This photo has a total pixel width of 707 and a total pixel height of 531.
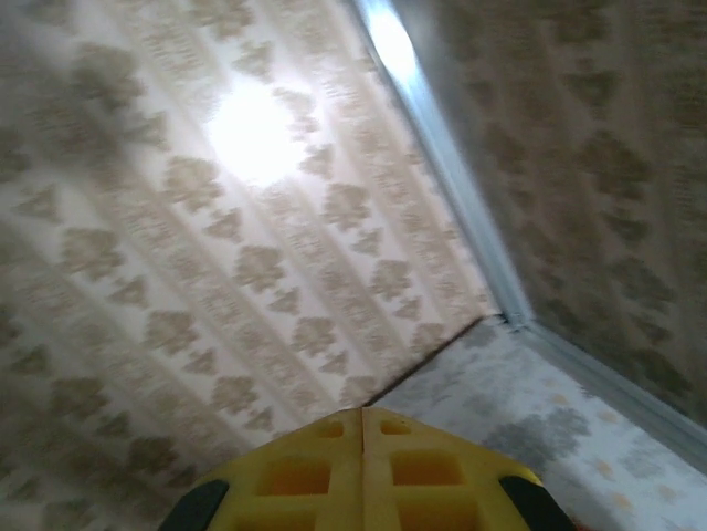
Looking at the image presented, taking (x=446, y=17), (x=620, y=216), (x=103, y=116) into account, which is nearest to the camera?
(x=620, y=216)

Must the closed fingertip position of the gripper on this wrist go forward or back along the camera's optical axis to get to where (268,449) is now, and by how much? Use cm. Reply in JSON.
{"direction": "back", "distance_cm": 2.0}

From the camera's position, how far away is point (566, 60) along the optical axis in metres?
0.320

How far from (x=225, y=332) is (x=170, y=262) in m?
0.121

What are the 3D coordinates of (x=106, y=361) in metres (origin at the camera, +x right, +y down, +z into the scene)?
(-0.317, 0.122, 0.542)

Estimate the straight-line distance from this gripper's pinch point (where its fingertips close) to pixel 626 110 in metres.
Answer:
0.317

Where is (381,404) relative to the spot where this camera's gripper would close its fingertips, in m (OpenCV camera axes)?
(0.038, 0.184, 0.589)

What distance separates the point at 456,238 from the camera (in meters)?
0.660

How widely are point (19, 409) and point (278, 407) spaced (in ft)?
1.069

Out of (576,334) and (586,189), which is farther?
(576,334)

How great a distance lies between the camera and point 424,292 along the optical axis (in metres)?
0.673

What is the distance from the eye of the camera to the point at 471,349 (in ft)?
2.213

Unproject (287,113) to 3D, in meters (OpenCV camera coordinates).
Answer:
(-0.083, -0.182, 0.516)

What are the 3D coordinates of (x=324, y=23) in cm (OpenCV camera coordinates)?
(-3.8, -27.9, 49.6)

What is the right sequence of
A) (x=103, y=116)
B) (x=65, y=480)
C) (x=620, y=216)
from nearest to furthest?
(x=620, y=216)
(x=103, y=116)
(x=65, y=480)

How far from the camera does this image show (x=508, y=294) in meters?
0.690

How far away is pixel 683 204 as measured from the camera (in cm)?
31.0

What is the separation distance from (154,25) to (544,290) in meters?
0.583

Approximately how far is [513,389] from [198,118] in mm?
523

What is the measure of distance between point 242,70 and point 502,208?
361 mm

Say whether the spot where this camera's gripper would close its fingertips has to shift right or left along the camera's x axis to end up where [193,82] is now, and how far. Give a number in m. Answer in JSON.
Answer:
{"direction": "left", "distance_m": 0.181}

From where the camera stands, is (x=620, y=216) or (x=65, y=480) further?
(x=65, y=480)

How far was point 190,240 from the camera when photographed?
528mm

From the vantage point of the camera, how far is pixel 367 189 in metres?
0.584

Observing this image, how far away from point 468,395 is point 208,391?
0.368 metres

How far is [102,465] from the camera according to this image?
58.6cm

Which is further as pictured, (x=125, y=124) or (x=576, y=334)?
(x=576, y=334)
